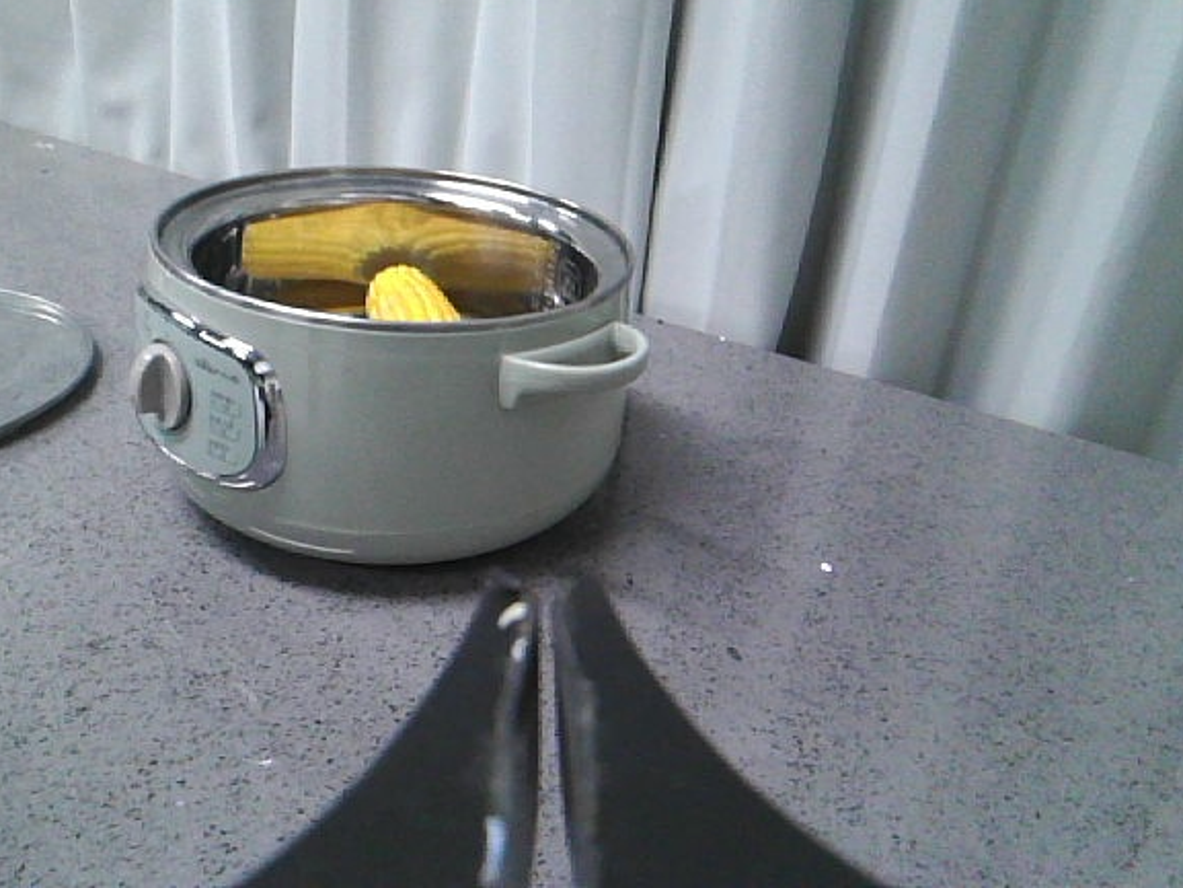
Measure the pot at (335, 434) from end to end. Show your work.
Physical size ≈ 22.6 cm
Opposite edges: (132, 365), (643, 365)
Size in the image = 643 − 132 = 511 px
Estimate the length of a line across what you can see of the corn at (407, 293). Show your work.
Physical size ≈ 4.2 cm
Opposite edges: (368, 291), (444, 295)
Size in the image = √((444 − 368)² + (295 − 291)²) = 76 px
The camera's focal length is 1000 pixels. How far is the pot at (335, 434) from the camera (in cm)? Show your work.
Depth = focal length × physical size ÷ size in the image = 1000 × 22.6 ÷ 511 = 44.2 cm
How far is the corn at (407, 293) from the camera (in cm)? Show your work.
Depth = focal length × physical size ÷ size in the image = 1000 × 4.2 ÷ 76 = 55.3 cm
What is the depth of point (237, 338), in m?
0.420
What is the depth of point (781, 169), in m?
0.726
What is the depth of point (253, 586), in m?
0.459
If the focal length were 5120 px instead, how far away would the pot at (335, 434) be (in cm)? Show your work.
Depth = focal length × physical size ÷ size in the image = 5120 × 22.6 ÷ 511 = 226.4 cm
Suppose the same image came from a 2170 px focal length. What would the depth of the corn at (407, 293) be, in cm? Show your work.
Depth = focal length × physical size ÷ size in the image = 2170 × 4.2 ÷ 76 = 119.9 cm
